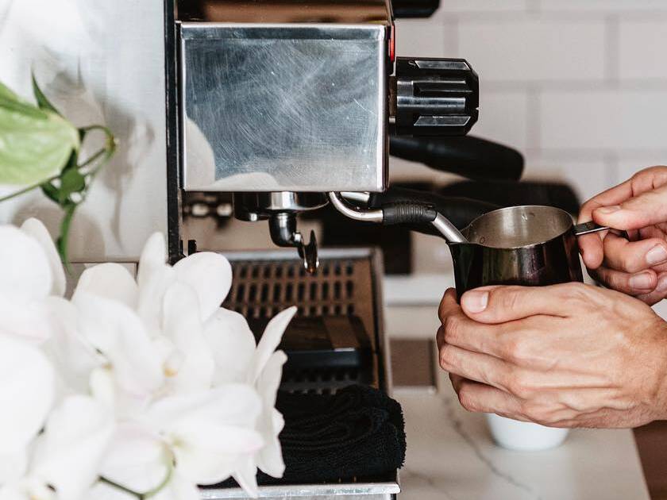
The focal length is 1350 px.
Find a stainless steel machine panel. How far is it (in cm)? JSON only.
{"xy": [284, 106], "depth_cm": 80.9}
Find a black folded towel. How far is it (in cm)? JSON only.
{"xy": [340, 435], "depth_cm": 89.9}
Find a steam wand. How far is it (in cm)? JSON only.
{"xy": [396, 214], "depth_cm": 89.0}
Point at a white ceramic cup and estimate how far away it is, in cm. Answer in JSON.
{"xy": [524, 434], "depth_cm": 112.2}
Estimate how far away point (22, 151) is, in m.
0.66
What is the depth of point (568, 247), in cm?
91.9
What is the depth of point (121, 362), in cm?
65.6
